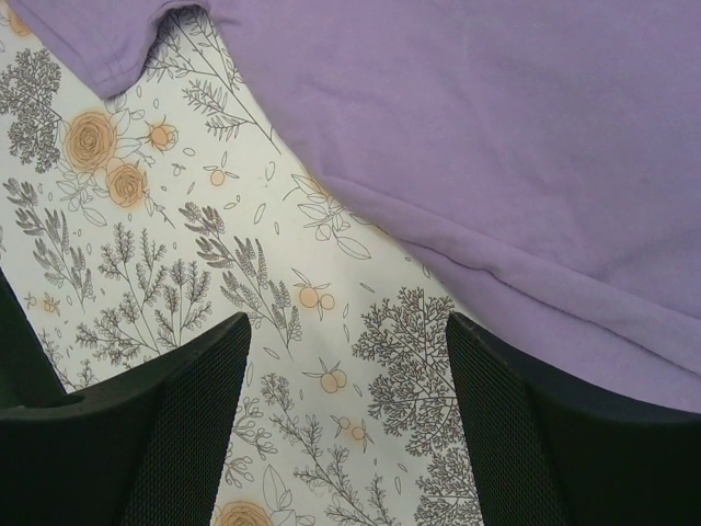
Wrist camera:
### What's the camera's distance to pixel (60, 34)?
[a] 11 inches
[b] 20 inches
[a] 11 inches

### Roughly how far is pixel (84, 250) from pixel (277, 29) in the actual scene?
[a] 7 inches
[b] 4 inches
[a] 7 inches

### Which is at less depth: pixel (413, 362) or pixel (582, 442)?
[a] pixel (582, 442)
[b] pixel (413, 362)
[a] pixel (582, 442)

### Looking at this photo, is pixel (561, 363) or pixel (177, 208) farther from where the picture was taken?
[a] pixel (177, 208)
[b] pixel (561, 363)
[a] pixel (177, 208)

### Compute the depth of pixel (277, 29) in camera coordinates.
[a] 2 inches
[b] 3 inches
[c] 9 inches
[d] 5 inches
[c] 9 inches

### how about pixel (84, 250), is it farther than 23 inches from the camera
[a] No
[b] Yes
[a] No

